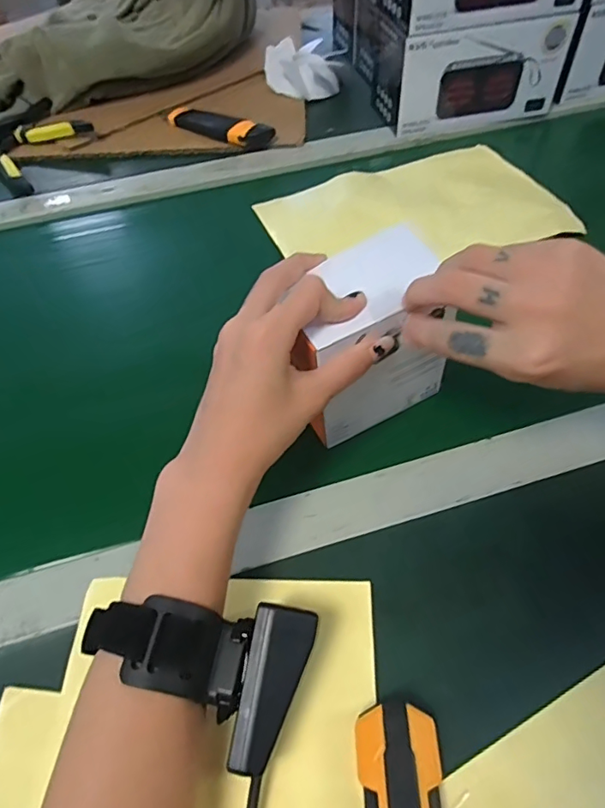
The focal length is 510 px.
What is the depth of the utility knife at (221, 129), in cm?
61.0
